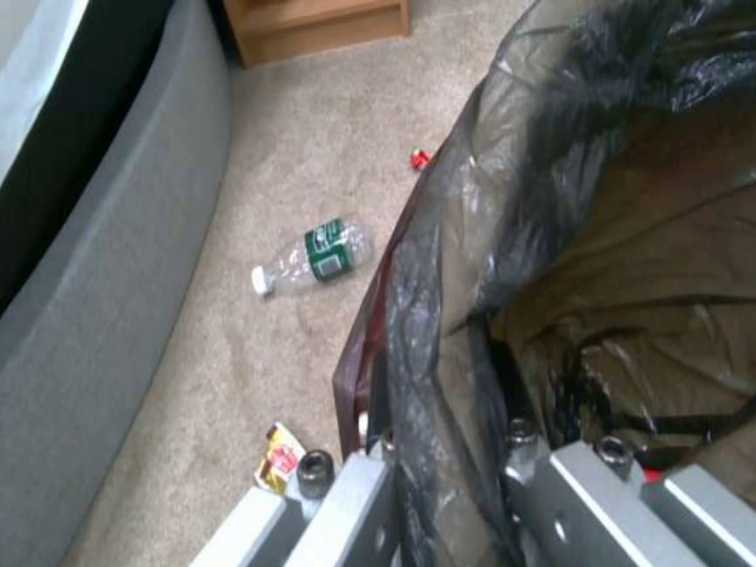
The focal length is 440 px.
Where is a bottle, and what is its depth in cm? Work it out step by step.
Position in the image: (335, 248)
Endpoints: (255, 288), (366, 233)
Span in pixels = sqrt((366 - 255)**2 + (288 - 233)**2) = 124 px
Actual span ~ 19.0 cm
Depth = focal length * actual span / span in pixels = 440 * 19.0 / 124 = 67.4 cm
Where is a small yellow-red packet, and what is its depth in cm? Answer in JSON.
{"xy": [285, 451], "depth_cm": 55.8}
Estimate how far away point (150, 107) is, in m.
0.650
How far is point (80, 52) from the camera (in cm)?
53.5
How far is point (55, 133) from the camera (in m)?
0.503
